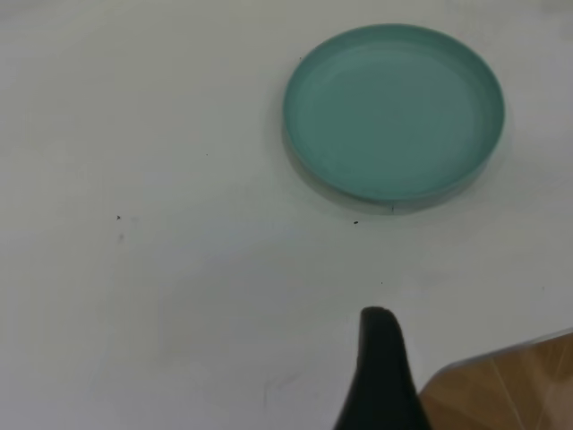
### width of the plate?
About 199 millimetres

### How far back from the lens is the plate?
About 522 millimetres

